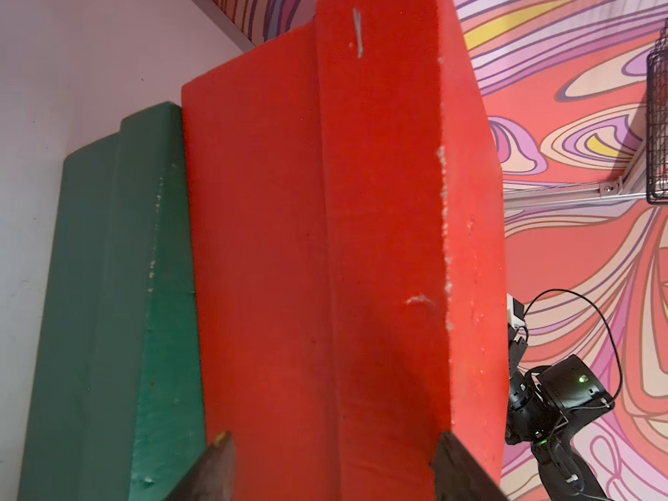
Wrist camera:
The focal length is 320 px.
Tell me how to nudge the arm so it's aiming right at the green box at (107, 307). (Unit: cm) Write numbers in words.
Left: eleven centimetres / up: zero centimetres
